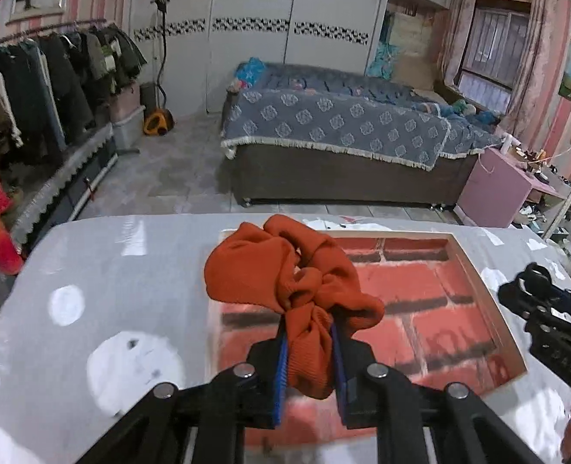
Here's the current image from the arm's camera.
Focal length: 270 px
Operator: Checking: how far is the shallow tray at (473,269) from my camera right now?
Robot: From the lens, the shallow tray at (473,269) is about 1.0 feet away.
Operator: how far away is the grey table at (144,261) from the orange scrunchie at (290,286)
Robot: Measured point to point, the orange scrunchie at (290,286) and the grey table at (144,261) are 0.9 feet apart.
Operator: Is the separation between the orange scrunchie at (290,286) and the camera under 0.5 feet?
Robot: Yes.
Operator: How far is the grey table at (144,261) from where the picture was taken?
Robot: The grey table at (144,261) sits 1.0 feet from the camera.
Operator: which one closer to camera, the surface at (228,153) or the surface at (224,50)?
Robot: Between the surface at (224,50) and the surface at (228,153), the nearer to the camera turns out to be the surface at (228,153).
